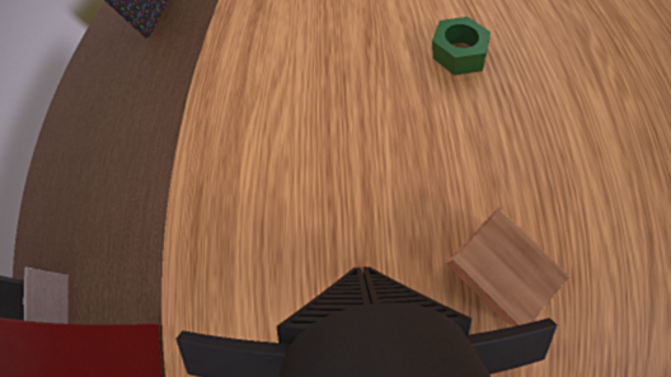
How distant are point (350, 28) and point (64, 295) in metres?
2.449

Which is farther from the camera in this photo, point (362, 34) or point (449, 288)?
point (362, 34)

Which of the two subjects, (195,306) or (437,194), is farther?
(195,306)

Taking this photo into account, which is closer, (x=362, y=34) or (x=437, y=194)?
(x=437, y=194)

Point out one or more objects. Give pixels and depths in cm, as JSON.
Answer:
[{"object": "block", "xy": [508, 269], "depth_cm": 11.3}, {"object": "nut", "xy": [465, 36], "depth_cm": 18.7}]

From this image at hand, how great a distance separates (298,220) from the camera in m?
0.194

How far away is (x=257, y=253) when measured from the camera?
0.196m

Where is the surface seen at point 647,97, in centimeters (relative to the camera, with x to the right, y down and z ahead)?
(24.6, -6.9, 13.5)

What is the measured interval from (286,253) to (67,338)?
3.857 ft

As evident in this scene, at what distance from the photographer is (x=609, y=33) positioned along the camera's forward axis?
0.157 meters

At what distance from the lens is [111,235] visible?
140.8cm

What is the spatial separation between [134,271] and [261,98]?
1.519 metres

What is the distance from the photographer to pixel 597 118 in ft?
0.486

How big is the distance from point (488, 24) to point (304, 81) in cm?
15.9

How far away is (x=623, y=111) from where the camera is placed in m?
0.141

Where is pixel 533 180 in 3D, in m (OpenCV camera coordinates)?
(0.120, -0.004, 0.155)

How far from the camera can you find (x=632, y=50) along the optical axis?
0.479ft

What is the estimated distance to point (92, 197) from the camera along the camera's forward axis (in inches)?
62.53
